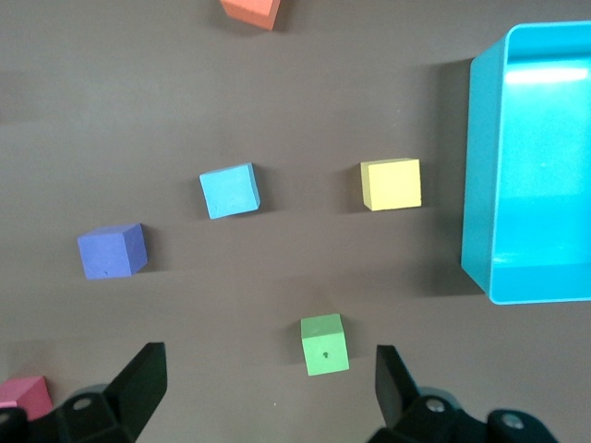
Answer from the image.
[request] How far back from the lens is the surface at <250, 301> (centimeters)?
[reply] 55.0 cm.
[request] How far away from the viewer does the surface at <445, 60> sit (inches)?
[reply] It's 18.8 in away.
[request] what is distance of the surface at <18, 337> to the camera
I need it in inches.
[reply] It's about 22.1 in away.
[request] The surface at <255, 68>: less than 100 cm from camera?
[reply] Yes.
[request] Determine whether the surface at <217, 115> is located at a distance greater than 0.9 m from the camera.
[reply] No.
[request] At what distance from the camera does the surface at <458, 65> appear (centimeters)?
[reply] I'd estimate 47.8 cm.
